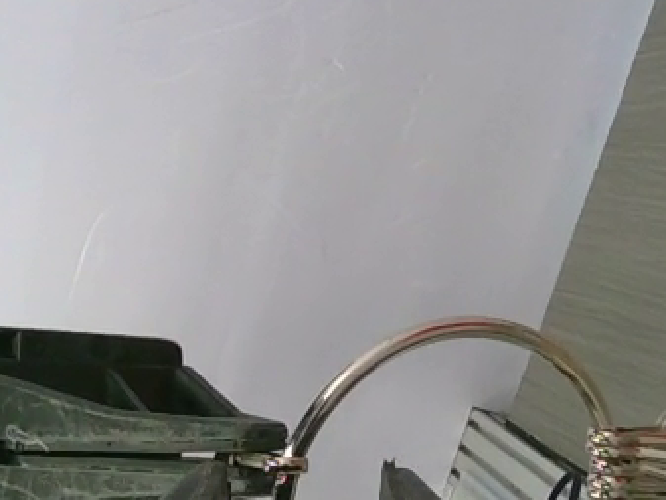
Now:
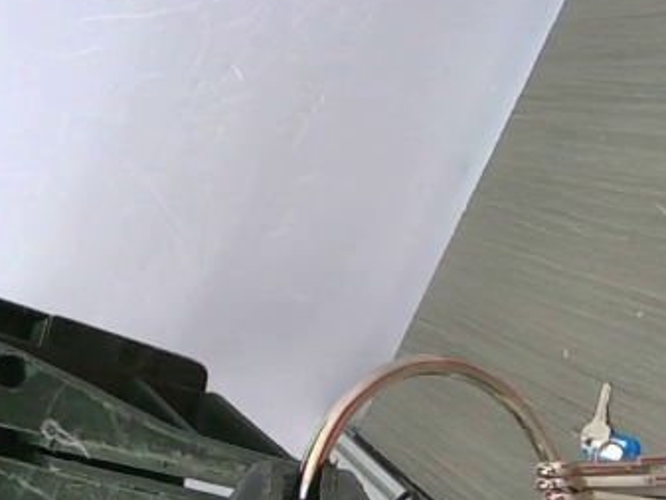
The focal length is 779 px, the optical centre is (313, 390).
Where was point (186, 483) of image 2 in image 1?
moved
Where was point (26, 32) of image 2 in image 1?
[130, 63]
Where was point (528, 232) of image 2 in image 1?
out of view
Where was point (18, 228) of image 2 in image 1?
[145, 253]
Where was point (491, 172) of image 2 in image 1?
[621, 122]
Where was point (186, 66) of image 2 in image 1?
[287, 68]
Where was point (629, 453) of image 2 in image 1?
out of view
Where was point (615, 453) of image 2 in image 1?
out of view
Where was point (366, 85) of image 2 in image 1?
[473, 55]
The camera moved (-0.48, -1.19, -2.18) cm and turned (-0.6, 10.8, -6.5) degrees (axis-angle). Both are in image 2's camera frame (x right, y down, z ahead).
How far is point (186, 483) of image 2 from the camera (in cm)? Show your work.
Same point in image 1: it moved, so can't triangulate
Depth ≈ 18.1 cm
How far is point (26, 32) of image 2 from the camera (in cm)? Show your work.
Same point in image 1: (130, 63)
Lens distortion: small
Without the rotation = (130, 63) rotated by (0.6, -10.8, 6.5) degrees = (7, 5)
Parallax in y = 5 − 32 = -27 px
Pixels from centre = 5 − 390 = -385 px
Depth = (focal length × move down − pixels from centre × move ahead) ÷ parallax = (779 × (-1.19) − (-385) × (-2.18)) ÷ (-27) = (-927.01 − 839.3) ÷ (-27) = -1766.31 ÷ (-27) = 65.4 cm
